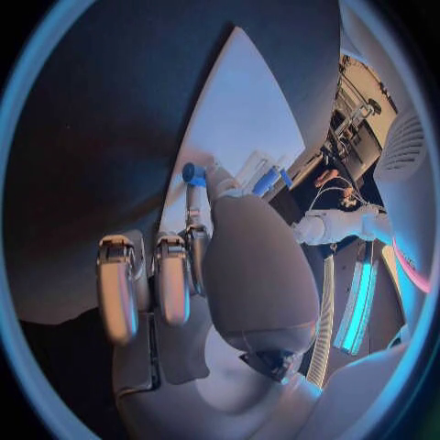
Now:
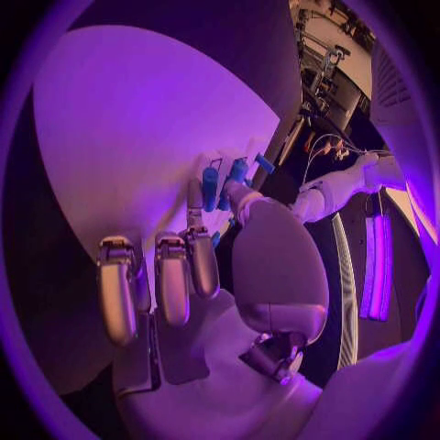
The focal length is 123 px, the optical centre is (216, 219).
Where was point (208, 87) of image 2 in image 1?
[279, 112]
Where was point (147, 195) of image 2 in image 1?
[224, 156]
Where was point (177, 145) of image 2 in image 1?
[252, 136]
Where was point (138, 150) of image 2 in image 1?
[239, 126]
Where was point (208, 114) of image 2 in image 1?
[272, 126]
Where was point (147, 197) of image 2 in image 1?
[224, 157]
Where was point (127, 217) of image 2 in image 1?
[208, 162]
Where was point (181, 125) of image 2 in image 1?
[260, 126]
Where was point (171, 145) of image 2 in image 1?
[250, 134]
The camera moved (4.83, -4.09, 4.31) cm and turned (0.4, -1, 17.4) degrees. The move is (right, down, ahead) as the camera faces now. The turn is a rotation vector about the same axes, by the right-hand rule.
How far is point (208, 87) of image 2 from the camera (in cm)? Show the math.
In image 1: (279, 112)
Lens distortion: too large to triangulate
Depth by eye ≈ 7.2 cm
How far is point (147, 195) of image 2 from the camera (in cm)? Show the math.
In image 1: (224, 156)
Lens distortion: too large to triangulate
Depth by eye ≈ 8.7 cm
